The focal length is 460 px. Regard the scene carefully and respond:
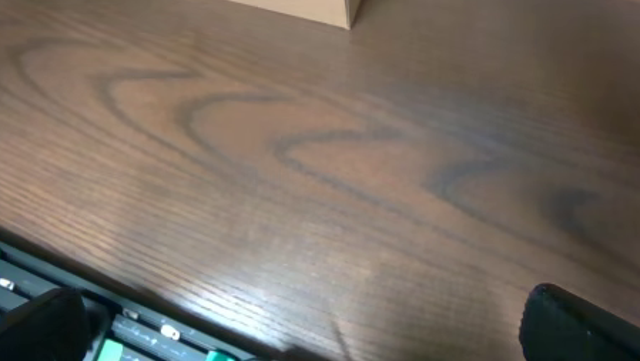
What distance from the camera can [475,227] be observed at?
379 millimetres

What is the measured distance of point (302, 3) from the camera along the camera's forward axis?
0.408 metres

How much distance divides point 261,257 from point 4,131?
29.2cm

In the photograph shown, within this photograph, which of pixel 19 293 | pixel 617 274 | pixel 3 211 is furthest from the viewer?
pixel 3 211

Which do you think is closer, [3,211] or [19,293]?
[19,293]

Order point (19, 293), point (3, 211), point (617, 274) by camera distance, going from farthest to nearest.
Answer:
1. point (3, 211)
2. point (19, 293)
3. point (617, 274)

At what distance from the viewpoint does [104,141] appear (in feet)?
1.404

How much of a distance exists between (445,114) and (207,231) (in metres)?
0.229

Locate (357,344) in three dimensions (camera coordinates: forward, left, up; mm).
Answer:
(369, -28, -127)

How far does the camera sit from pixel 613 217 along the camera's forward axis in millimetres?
370

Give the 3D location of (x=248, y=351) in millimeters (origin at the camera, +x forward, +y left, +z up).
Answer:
(376, 57, -136)

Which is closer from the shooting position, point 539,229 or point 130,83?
point 539,229

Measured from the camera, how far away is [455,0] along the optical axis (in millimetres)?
423

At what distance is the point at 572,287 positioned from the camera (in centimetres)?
36.3

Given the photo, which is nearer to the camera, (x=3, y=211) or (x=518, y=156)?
(x=518, y=156)

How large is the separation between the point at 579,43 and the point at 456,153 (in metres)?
0.147

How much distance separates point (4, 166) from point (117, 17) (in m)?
0.184

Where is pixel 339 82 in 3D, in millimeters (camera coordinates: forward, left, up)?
(417, -18, 90)

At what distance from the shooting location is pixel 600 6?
0.407m

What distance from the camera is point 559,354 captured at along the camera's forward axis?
3.30 inches

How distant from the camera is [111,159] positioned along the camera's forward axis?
42.3 centimetres

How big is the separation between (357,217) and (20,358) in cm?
32.4

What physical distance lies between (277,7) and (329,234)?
0.717 ft
